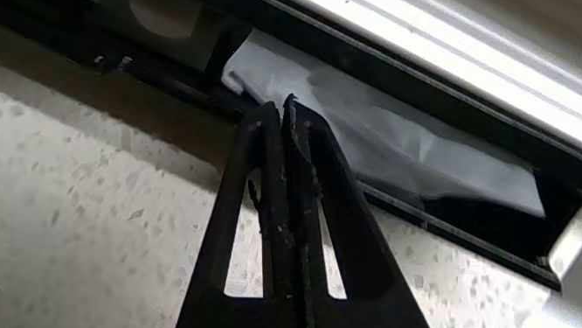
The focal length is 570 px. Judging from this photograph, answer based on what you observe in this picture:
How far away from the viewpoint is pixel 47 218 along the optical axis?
0.19 m

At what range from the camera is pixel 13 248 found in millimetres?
195

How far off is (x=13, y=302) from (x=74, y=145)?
0.07 metres

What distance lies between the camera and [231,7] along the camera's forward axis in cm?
12.1

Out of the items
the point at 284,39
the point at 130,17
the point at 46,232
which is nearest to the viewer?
the point at 284,39

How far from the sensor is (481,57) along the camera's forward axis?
0.13m

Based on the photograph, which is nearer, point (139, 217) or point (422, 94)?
point (422, 94)

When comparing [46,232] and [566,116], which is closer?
[566,116]

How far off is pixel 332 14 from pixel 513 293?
14.7 cm

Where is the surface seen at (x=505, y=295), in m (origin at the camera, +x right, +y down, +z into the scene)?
(0.079, 0.049, 0.221)

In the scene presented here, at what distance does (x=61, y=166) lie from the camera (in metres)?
0.19

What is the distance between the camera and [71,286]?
20.1cm

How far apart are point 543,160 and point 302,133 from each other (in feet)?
0.19

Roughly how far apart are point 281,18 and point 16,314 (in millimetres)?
155

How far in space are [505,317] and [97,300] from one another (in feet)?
0.50

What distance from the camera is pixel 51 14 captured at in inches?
6.13

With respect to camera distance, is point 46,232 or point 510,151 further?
point 46,232

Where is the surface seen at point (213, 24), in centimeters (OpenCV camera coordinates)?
(-2.3, -4.1, 16.3)

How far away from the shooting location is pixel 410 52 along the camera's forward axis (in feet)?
0.41

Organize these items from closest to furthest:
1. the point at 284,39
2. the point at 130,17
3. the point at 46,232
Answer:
the point at 284,39 < the point at 130,17 < the point at 46,232

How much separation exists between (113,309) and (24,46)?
9.9 centimetres

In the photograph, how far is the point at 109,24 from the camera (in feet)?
0.53

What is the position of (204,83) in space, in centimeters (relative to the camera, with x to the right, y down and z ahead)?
(-2.5, -2.3, 16.2)
